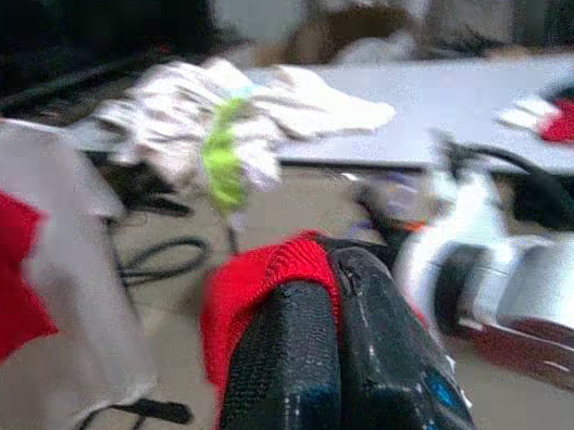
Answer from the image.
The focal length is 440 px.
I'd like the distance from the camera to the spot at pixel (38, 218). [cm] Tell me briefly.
From the lens, the spot at pixel (38, 218) is about 72.5 cm away.
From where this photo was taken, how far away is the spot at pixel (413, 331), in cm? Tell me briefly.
The spot at pixel (413, 331) is at a depth of 6.6 cm.
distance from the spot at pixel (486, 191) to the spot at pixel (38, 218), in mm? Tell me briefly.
The spot at pixel (486, 191) and the spot at pixel (38, 218) are 710 mm apart.
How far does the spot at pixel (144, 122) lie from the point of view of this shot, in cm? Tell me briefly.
The spot at pixel (144, 122) appears at a camera distance of 84.0 cm.
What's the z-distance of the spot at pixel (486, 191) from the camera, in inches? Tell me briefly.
Relative to the camera, the spot at pixel (486, 191) sits at a depth of 9.8 in.
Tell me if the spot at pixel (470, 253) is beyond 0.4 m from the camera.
nope
